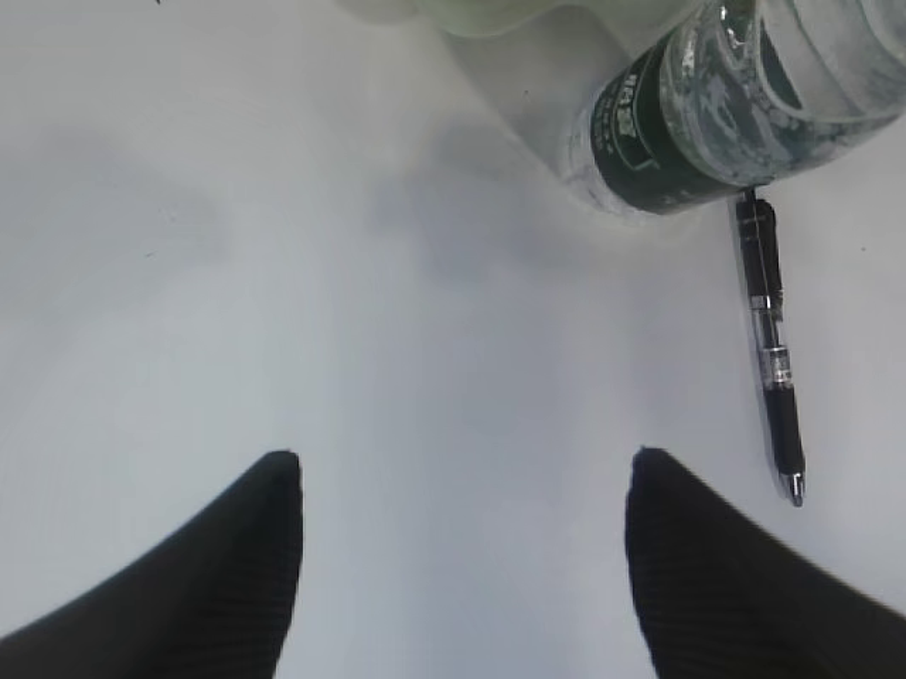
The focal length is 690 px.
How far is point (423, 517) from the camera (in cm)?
27.9
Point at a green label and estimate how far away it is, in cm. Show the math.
Position in the image: (640, 161)
Edges: (621, 76), (681, 208)
Span in pixels = sqrt((681 - 621)**2 + (208 - 76)**2) = 145 px
Real span ~ 5.2 cm
Depth = focal length * real span / span in pixels = 690 * 5.2 / 145 = 24.7 cm
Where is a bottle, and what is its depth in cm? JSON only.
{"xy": [759, 91], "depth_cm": 18.4}
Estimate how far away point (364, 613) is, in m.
0.273
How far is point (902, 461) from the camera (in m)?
0.331
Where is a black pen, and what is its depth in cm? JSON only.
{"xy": [756, 218], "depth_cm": 30.7}
